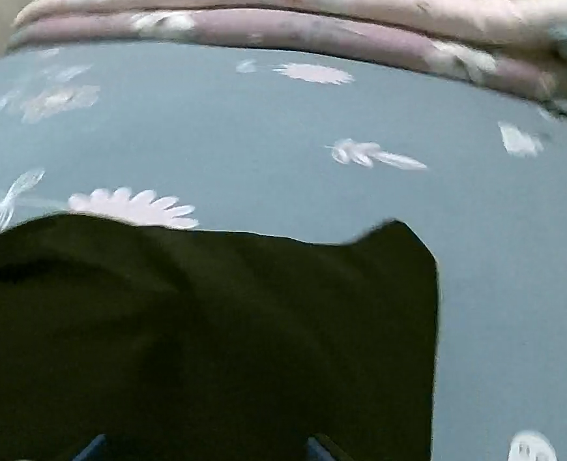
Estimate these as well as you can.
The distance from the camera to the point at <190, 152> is twenty-two inches.
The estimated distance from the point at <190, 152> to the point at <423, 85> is twenty-three inches.
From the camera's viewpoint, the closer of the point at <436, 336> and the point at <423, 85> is the point at <436, 336>.
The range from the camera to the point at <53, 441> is eight inches.
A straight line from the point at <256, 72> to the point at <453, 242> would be twenty-four inches long.
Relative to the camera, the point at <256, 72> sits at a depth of thirty-six inches.
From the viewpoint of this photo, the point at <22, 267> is eleven inches away.
